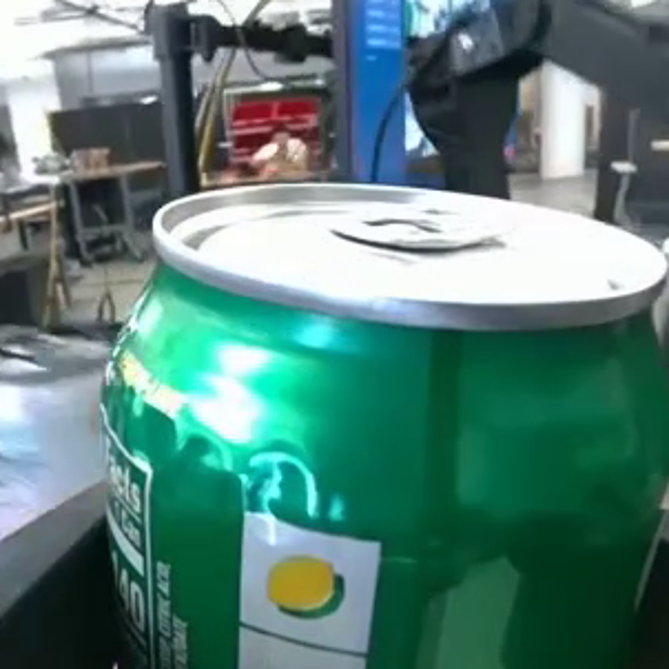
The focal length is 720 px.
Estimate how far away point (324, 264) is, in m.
0.065
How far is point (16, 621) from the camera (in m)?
0.066
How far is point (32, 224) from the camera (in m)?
4.891
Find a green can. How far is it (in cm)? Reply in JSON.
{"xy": [390, 417], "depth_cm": 6.0}
